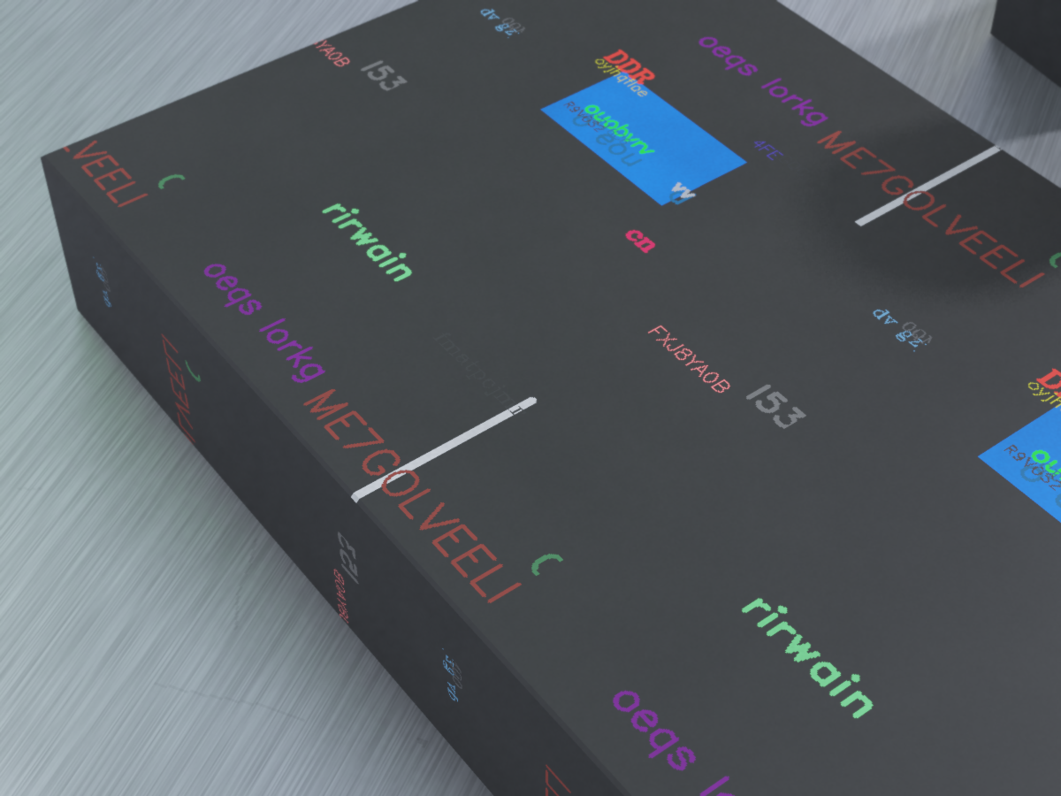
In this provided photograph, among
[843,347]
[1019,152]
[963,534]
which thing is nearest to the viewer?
[963,534]

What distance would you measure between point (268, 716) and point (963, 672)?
15.4 cm

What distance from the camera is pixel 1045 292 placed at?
0.428 meters

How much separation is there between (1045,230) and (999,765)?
156mm

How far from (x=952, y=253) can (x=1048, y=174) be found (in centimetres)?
12.3

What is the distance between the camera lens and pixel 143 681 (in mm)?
417

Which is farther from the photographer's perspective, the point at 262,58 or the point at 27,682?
the point at 262,58

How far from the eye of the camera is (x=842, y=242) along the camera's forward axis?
44.0cm

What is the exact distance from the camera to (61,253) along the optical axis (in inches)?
20.50

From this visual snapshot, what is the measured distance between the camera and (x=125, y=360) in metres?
0.485

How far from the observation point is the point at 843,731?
343mm

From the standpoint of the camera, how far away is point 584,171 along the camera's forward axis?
1.508ft

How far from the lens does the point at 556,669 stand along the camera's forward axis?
0.353 meters

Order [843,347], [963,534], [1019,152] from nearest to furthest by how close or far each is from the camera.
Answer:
[963,534] < [843,347] < [1019,152]

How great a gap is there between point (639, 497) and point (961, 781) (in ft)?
0.291

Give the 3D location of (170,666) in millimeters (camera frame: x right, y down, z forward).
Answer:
(-82, 61, 420)

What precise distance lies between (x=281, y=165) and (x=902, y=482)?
17.7 centimetres

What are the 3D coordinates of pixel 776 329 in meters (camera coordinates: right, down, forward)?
(0.056, -0.016, 0.419)

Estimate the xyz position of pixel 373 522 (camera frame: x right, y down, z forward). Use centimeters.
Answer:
(-3.2, 2.6, 38.0)

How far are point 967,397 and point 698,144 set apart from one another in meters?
0.105

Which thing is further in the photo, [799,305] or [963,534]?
[799,305]

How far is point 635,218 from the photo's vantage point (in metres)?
0.447
